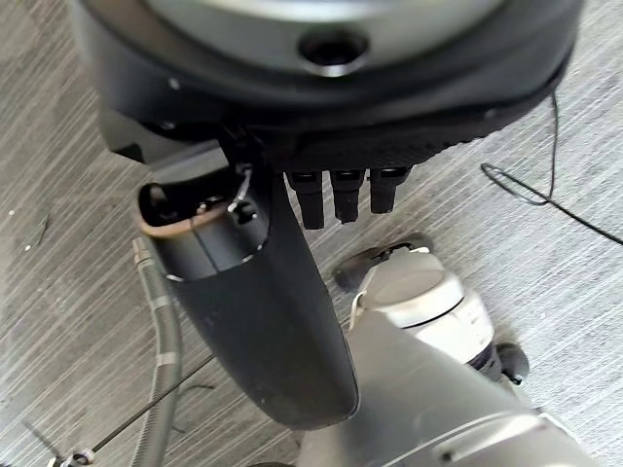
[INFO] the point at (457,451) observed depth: 11.1 centimetres
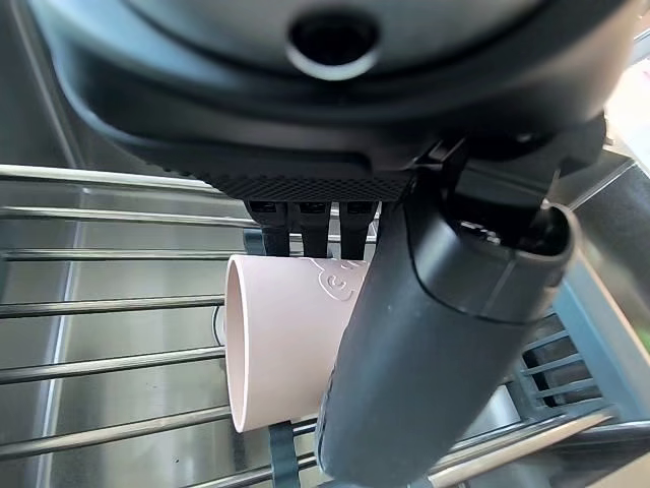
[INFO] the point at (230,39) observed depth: 4.3 centimetres
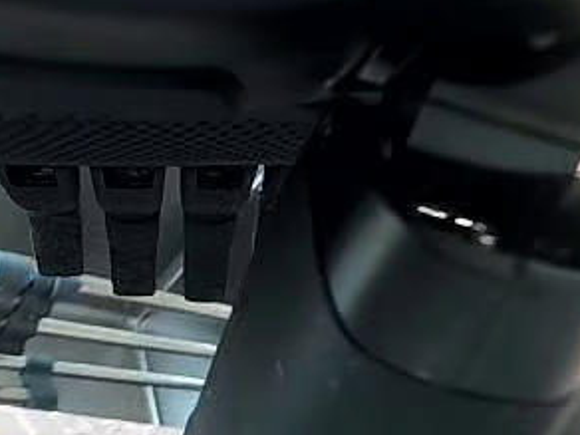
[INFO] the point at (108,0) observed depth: 4.9 centimetres
